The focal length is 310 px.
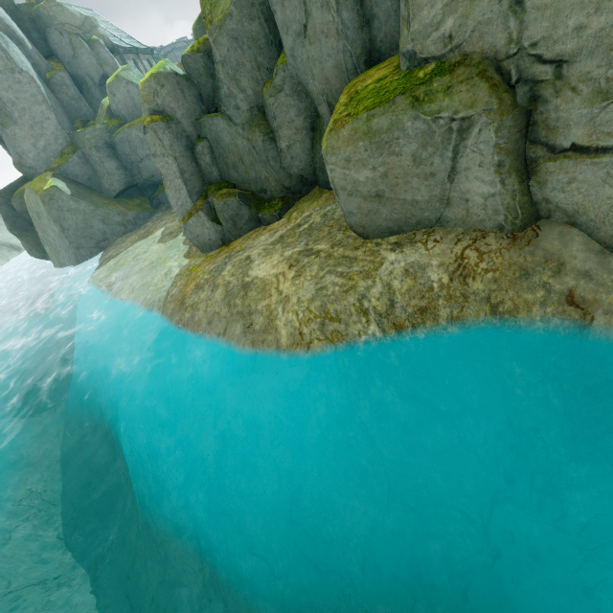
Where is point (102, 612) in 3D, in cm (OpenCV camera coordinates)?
(-669, 1001, 1002)

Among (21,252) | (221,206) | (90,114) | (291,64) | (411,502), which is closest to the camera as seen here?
(411,502)

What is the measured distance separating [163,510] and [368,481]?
6648mm

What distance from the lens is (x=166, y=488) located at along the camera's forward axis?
28.5 ft

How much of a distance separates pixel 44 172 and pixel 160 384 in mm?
22163

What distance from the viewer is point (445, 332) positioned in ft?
19.4

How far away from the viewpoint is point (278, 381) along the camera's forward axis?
7215mm

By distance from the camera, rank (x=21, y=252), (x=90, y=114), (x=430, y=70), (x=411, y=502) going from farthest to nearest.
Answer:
(x=21, y=252)
(x=90, y=114)
(x=411, y=502)
(x=430, y=70)

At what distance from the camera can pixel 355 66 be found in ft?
22.8

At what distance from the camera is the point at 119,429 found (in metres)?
11.5

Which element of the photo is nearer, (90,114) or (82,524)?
(82,524)

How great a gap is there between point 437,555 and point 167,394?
7921 millimetres

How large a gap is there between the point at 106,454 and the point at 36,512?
3149 millimetres

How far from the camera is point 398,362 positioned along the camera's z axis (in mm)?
6242

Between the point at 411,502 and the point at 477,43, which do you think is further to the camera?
the point at 411,502

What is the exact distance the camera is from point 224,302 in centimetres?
866

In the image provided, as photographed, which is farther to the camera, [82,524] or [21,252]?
[21,252]

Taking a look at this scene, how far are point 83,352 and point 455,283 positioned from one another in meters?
16.9

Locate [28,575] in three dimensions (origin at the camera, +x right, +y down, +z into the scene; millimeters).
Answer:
(-10206, 9854, 11242)

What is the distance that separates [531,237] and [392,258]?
243cm

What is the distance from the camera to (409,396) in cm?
622

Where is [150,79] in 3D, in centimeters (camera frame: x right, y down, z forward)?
(-507, -738, 999)

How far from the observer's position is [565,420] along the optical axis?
16.7ft
